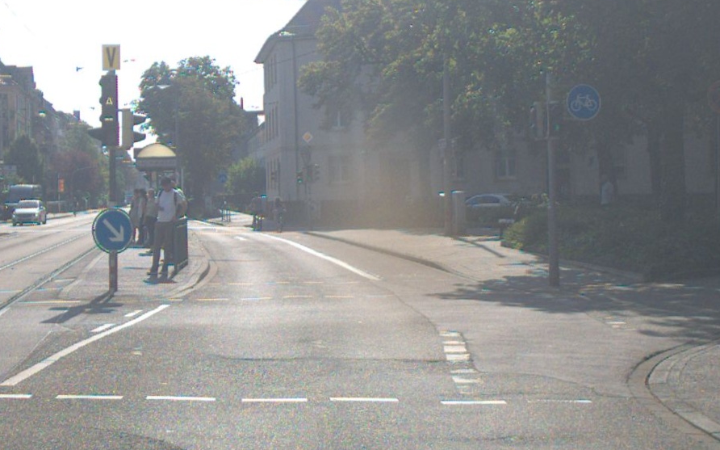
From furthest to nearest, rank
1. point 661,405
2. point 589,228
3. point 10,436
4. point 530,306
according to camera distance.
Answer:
1. point 589,228
2. point 530,306
3. point 661,405
4. point 10,436

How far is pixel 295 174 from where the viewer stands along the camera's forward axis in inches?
2994

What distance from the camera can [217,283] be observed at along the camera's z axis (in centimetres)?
2336

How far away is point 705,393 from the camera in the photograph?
10.3m

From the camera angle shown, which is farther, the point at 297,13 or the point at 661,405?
the point at 297,13

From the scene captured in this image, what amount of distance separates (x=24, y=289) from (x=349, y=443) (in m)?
14.8

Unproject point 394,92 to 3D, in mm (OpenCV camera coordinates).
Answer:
(1484, -5569, 57574)

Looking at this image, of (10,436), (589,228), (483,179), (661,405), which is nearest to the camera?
(10,436)

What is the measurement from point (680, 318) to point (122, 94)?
363 inches

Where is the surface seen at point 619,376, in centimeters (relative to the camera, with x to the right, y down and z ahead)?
(220, 122, 1142)

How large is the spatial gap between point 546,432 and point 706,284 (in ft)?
44.3

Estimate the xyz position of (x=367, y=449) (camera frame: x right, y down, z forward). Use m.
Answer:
(0.04, 1.29, 7.96)

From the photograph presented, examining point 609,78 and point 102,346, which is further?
point 609,78

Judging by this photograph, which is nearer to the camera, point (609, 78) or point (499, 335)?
point (499, 335)

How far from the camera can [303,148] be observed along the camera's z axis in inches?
2814

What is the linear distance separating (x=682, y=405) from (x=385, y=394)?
218cm

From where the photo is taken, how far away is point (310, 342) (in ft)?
45.0

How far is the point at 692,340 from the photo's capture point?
14.0m

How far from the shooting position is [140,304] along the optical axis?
734 inches

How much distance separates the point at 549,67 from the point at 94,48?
11.6 metres

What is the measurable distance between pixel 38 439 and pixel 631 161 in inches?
2434

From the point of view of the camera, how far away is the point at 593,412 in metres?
9.36

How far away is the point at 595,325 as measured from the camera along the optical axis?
50.1ft
